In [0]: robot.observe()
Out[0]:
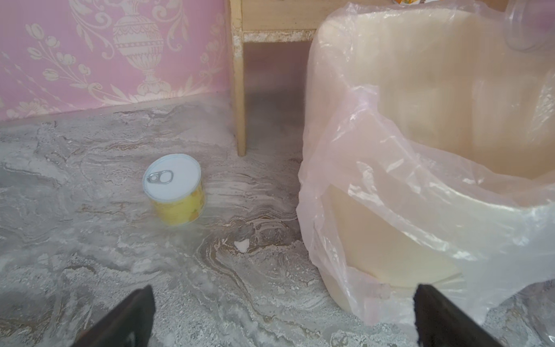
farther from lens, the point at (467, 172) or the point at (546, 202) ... The point at (467, 172).
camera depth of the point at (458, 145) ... 31.8 centimetres.
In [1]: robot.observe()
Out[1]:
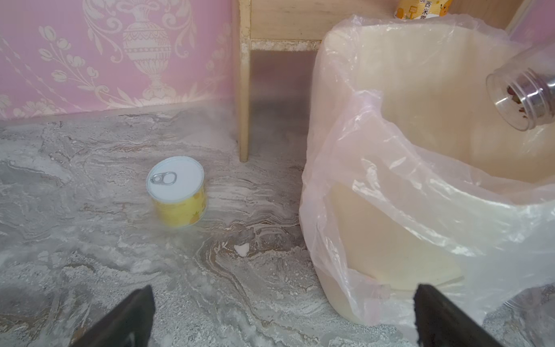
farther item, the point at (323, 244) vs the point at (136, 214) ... The point at (136, 214).
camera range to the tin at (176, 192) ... 36.4 centimetres.
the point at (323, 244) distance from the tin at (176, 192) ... 22.3 centimetres.
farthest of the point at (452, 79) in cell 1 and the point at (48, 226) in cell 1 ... The point at (48, 226) in cell 1.
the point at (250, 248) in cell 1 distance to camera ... 39.4 centimetres.
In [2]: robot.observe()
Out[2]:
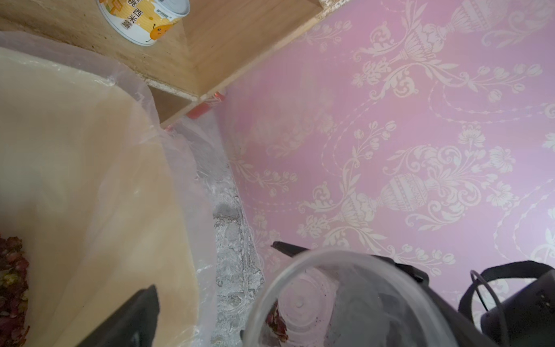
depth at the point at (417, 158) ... 60.8 centimetres.
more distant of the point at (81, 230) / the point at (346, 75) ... The point at (346, 75).
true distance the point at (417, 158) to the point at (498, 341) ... 47.8 centimetres.
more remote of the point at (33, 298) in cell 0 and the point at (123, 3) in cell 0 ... The point at (123, 3) in cell 0.
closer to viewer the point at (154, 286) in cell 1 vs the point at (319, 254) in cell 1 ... The point at (319, 254) in cell 1.
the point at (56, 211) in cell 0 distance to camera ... 40.2 centimetres.
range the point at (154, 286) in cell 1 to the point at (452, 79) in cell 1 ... 43.0 centimetres.
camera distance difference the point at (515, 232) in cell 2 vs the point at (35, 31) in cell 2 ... 31.8 centimetres.
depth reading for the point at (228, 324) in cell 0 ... 33.5 centimetres.
